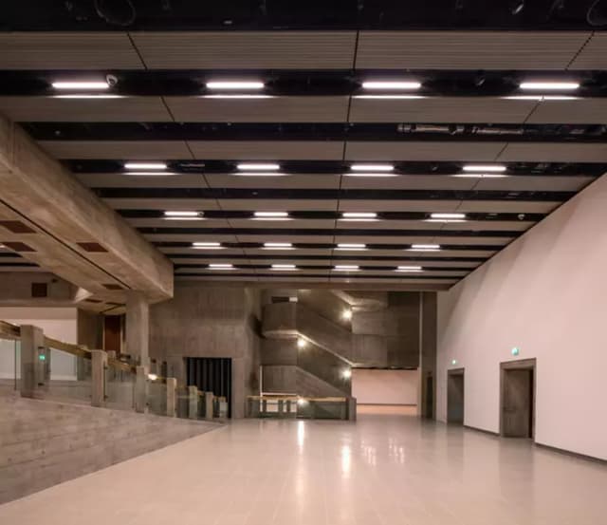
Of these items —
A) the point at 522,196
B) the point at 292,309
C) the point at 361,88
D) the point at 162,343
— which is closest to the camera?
the point at 361,88

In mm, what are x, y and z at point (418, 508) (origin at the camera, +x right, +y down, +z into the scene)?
(1142, 2435, 6340)

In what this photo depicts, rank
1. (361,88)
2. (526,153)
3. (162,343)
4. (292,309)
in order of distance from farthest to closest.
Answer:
1. (292,309)
2. (162,343)
3. (526,153)
4. (361,88)

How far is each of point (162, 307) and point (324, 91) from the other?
16365 millimetres

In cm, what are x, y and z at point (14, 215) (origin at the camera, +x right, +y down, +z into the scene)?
(-493, -79, 1091)

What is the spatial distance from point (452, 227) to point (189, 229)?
6.03m

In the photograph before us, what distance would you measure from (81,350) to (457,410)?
1465 centimetres

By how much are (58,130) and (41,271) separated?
13.3m

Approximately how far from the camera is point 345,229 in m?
14.6

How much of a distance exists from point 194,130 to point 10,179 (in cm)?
266

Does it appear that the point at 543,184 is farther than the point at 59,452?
Yes

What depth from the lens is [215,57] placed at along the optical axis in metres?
6.77

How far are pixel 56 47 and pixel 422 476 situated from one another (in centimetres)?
679

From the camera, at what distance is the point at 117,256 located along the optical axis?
14.1 meters

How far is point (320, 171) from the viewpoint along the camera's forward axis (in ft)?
34.8

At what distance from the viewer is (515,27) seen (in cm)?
607

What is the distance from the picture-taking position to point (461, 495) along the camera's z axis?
7.13 meters

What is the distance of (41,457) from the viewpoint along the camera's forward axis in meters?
7.95

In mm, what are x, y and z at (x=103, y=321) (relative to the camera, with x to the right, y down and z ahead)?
(-8409, 2477, 26938)

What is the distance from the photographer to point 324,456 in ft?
34.7

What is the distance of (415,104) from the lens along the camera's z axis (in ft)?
25.9

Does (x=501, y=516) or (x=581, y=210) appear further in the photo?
(x=581, y=210)

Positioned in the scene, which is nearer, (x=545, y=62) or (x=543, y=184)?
(x=545, y=62)
